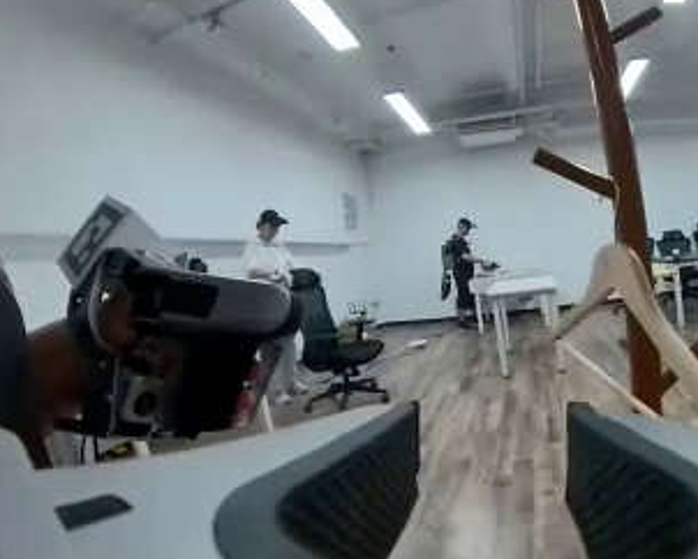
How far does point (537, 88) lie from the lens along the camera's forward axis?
12.415 feet

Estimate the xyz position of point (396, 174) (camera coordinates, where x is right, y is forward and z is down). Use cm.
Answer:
(71.5, 565.4, -172.8)

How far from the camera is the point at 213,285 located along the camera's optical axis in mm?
228

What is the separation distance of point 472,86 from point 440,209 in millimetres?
1993

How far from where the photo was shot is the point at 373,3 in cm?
261.7

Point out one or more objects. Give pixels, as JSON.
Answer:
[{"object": "hanger", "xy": [657, 315]}]

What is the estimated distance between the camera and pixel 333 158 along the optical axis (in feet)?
16.453

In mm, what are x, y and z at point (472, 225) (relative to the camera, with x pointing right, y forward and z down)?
(1780, 4899, -792)

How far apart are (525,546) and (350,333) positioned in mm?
2331

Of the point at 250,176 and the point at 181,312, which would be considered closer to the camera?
the point at 181,312

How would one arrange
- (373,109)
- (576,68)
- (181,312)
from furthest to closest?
(373,109), (576,68), (181,312)

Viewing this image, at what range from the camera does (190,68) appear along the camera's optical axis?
2934mm

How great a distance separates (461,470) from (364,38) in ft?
12.179

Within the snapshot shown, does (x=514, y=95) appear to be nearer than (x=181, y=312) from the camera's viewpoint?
No

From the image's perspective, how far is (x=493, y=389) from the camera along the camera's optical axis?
2.598 metres

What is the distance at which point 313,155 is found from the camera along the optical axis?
4583 mm

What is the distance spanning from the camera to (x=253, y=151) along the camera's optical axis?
3679 mm

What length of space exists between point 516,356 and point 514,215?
248.6cm
